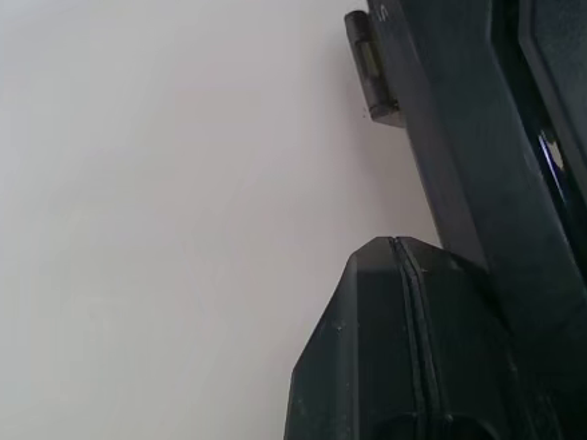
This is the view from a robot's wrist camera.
(1) How far is the point at (x=300, y=179) from me, looking through this camera?
Solution: 11.8 centimeters
(2) How far is the point at (x=289, y=90) from me, looking through this camera?
Solution: 12.4 centimeters
(3) How far is the point at (x=555, y=305) from me, looking through this camera?
Solution: 7.1 centimeters
(4) How far is the point at (x=417, y=340) from me, looking through this camera?
Solution: 6.5 centimeters
(5) How far is the point at (x=508, y=328) from me, looking through this camera?
Solution: 7.3 centimeters
(6) How far is the point at (x=562, y=95) from me, looking through this camera?
Solution: 7.7 centimeters
(7) Where along the depth axis is the point at (x=480, y=270), counting from the camera?
Solution: 7.9 centimeters
(8) distance the point at (x=480, y=270) and the point at (x=289, y=90)
Solution: 6.6 centimeters
